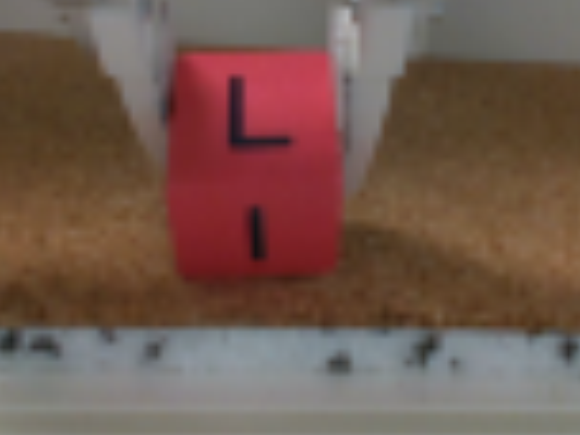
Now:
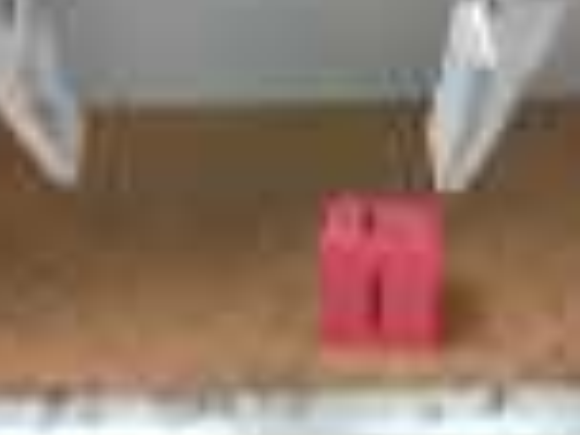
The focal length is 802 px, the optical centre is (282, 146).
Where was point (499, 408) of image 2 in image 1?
[429, 356]
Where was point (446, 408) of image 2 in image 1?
[358, 355]
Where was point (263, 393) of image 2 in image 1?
[104, 328]
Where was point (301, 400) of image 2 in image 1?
[158, 340]
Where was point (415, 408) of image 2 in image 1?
[317, 352]
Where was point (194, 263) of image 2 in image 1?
[32, 178]
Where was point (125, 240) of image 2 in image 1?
out of view
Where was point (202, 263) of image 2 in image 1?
[42, 178]
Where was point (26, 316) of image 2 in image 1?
out of view
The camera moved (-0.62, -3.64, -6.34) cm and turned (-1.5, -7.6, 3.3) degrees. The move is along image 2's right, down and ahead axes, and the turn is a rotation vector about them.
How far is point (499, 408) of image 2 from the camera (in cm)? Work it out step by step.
In image 1: (429, 356)
Lens distortion: small
Corrected for the turn = (429, 356) rotated by (1.5, 7.6, -3.3) degrees = (553, 328)
Shift in y = 328 - 408 = -80 px
Pixels from centre = 328 - 146 = 182 px
Depth = (focal length * move down - pixels from centre * move ahead) / shift = (802 * (-3.64) - 182 * (-6.34)) / (-80) = (-2919.28 - (-1153.88)) / (-80) = -1765.4 / (-80) = 22.1 cm
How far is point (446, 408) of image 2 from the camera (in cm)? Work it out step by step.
In image 1: (358, 355)
Lens distortion: small
Corrected for the turn = (358, 355) rotated by (1.5, 7.6, -3.3) degrees = (478, 329)
Shift in y = 329 - 408 = -79 px
Pixels from centre = 329 - 146 = 183 px
Depth = (focal length * move down - pixels from centre * move ahead) / shift = (802 * (-3.64) - 183 * (-6.34)) / (-79) = (-2919.28 - (-1160.22)) / (-79) = -1759.06 / (-79) = 22.3 cm
